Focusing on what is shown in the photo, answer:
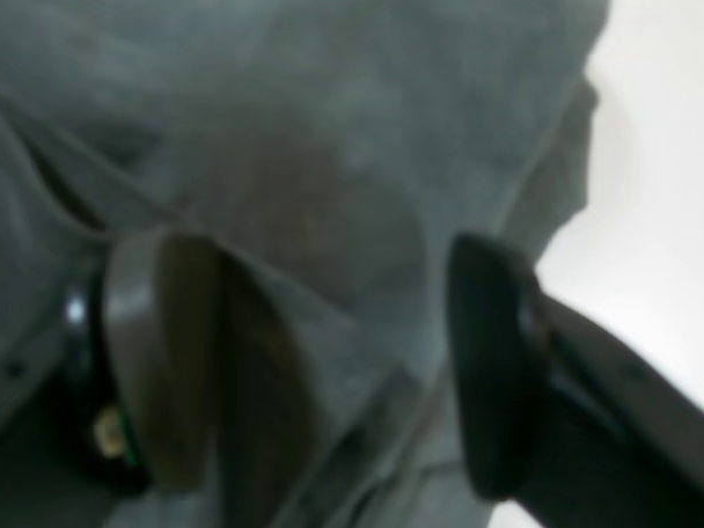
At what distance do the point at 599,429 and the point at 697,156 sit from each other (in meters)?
0.110

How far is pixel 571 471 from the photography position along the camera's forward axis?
0.078 meters

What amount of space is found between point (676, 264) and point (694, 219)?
0.038 ft

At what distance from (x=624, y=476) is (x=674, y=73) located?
0.118 metres

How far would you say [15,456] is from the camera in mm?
70

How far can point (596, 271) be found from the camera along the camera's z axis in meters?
0.156

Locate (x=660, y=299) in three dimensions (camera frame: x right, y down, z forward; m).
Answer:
(0.076, 0.009, 0.160)

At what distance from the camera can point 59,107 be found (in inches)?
4.68

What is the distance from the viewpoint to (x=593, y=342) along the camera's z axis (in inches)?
3.28

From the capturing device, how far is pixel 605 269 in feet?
0.513

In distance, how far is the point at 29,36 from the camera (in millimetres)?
117

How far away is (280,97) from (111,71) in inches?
1.24

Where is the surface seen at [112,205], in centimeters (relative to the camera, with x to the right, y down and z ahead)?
(-4.6, -1.1, 12.1)

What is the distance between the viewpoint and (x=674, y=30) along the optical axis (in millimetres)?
152

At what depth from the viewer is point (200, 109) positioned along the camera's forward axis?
0.121 metres

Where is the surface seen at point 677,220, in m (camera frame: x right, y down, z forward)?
(0.079, -0.010, 0.158)
